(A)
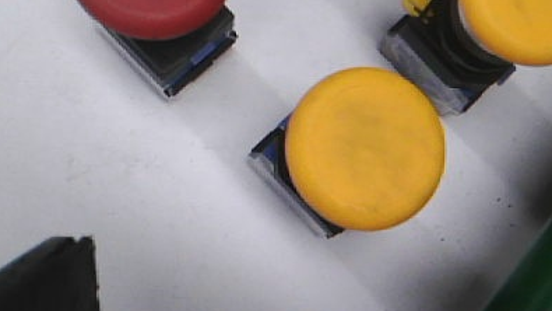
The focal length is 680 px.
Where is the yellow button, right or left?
Right.
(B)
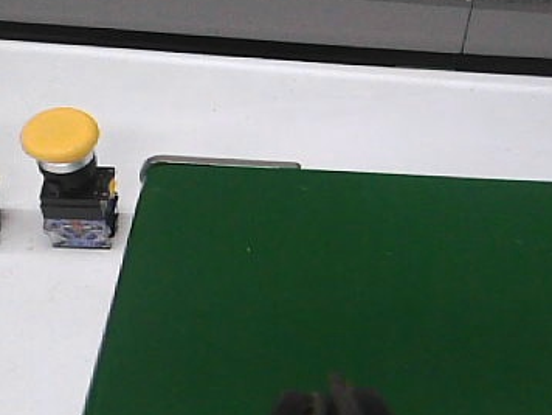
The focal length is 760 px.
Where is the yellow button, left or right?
Left.
